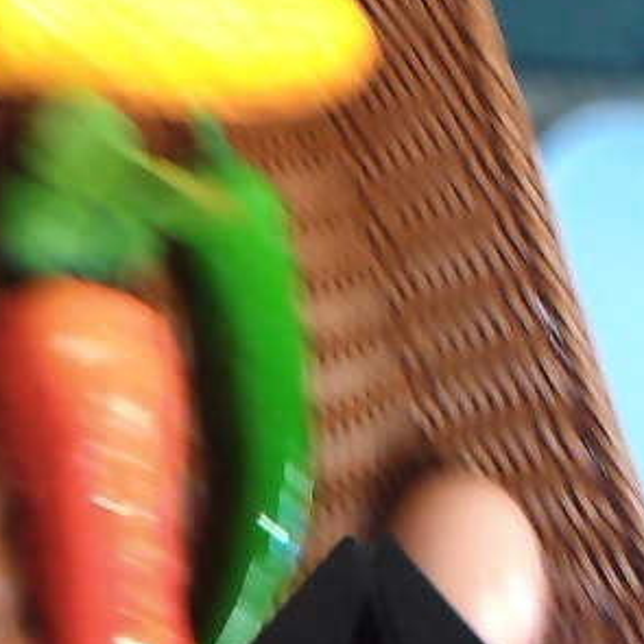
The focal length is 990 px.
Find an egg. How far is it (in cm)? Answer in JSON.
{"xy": [461, 525], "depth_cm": 27.9}
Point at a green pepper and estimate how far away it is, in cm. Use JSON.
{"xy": [77, 160], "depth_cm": 22.0}
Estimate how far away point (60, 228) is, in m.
0.227
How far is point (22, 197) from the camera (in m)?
0.222
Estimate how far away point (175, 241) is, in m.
0.269
